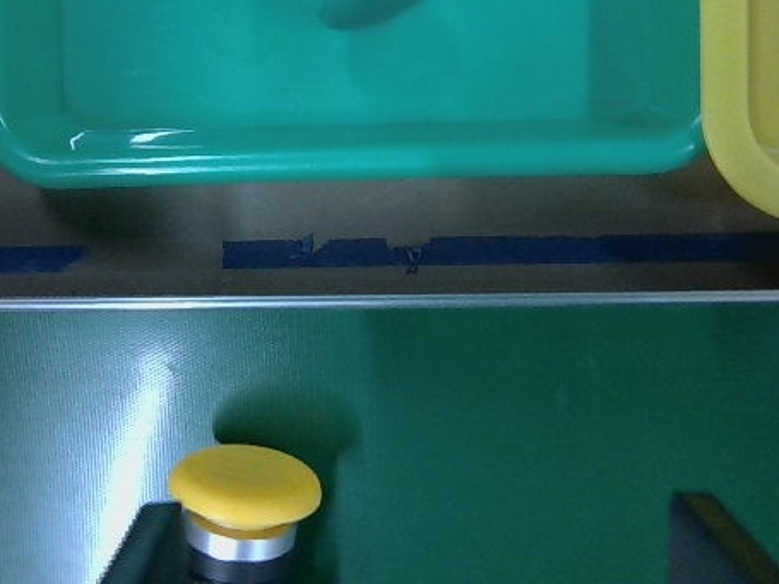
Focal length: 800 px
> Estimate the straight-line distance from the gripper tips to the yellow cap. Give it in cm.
The gap between the jaw tips and the yellow cap is about 6.0 cm.
